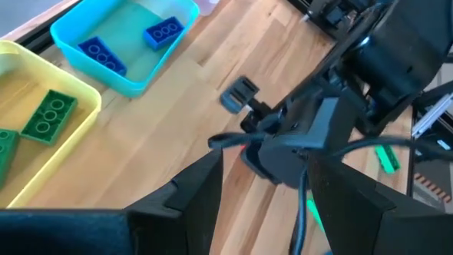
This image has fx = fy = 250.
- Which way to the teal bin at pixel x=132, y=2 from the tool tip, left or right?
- Left, as far as I can tell.
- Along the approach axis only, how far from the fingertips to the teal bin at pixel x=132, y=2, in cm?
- 37.4 cm forward.
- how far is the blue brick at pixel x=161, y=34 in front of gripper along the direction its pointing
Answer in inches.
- Roughly 13.1 in ahead of the tips.
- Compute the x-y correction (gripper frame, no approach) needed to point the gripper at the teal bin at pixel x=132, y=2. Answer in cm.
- The sideways and vertical offset from the gripper's axis to the teal bin at pixel x=132, y=2 is 21.1 cm left and 9.9 cm up.
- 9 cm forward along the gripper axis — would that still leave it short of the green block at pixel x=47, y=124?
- Yes
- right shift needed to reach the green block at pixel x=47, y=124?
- No
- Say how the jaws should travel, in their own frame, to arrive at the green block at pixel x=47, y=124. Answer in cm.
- Shift 24.9 cm left, 5.0 cm down and 17.6 cm forward.
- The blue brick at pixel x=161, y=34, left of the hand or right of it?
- Easy: left.
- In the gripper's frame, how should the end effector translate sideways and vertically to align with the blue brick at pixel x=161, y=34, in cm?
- Aligning the claw with the blue brick at pixel x=161, y=34 in the gripper frame takes 15.2 cm left and 4.6 cm up.
